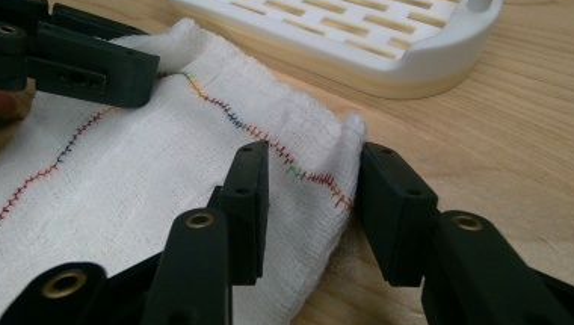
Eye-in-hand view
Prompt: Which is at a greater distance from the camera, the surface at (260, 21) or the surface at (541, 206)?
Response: surface at (260, 21)

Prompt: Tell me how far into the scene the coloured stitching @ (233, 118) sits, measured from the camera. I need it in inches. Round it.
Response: 5

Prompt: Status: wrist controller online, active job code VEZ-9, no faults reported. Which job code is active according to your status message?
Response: The active job code is VEZ-9.

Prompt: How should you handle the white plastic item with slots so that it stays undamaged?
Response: Grip its rim gently

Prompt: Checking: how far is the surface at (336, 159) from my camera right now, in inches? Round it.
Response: 4

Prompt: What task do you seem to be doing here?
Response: Handling or folding a cloth

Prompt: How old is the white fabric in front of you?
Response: I can't tell how old the fabric is from a photo.

